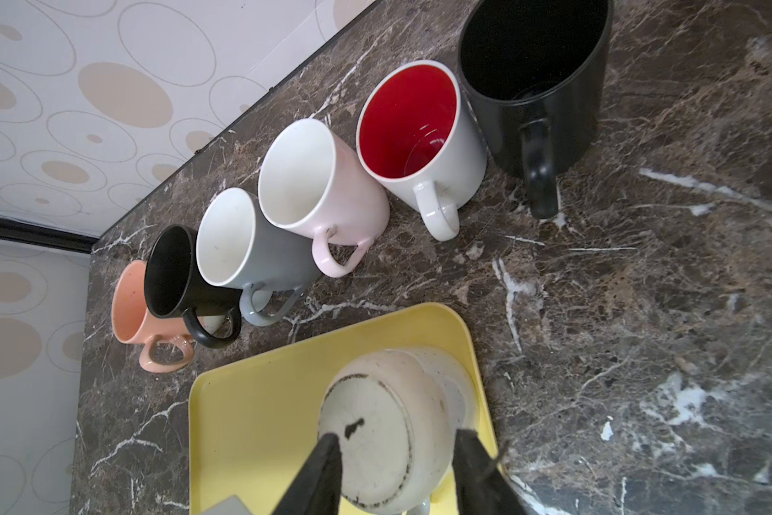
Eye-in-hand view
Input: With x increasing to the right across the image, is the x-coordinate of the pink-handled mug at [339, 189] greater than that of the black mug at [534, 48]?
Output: no
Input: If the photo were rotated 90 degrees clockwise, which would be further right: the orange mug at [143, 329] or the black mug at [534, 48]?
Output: the black mug
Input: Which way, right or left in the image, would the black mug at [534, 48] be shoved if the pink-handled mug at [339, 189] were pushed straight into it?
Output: right
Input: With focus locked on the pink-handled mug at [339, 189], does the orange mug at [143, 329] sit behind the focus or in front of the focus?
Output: behind the focus
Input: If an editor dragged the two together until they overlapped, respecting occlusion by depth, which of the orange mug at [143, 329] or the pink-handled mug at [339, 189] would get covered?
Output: the orange mug
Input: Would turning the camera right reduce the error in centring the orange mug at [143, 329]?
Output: no
